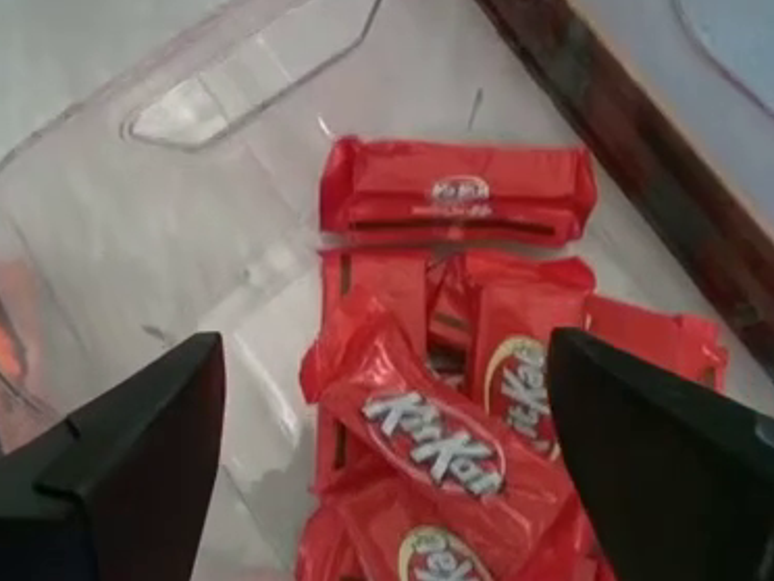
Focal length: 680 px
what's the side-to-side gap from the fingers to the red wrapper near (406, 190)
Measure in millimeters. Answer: Right: 14 mm.
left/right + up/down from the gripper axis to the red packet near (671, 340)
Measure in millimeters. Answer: Right: 89 mm and down: 36 mm.
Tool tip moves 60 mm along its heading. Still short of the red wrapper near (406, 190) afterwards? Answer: Yes.
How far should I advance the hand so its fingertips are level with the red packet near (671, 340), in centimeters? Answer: 7.8 cm.
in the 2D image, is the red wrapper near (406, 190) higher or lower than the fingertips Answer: Higher.
